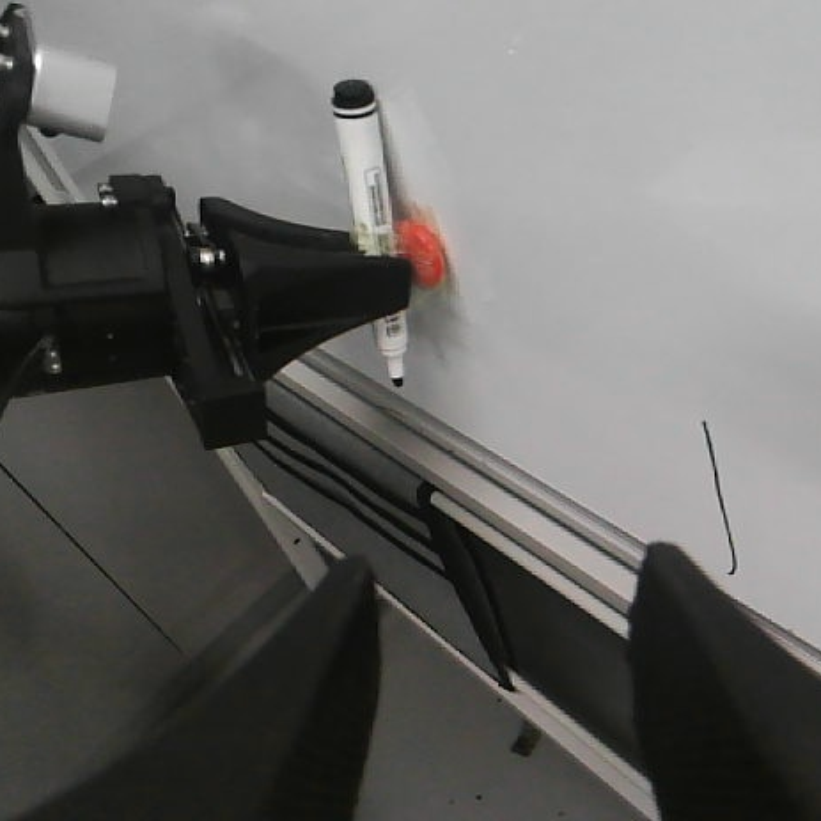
Q: Hey, is the hand aimed at the marker at (355, 103) to within about 0.032m?
Options: No | Yes
A: No
Q: Tell me whether the jaws would still fall short of the marker at (355, 103) once pushed 0.5m along their axis.
Options: No | Yes
A: No
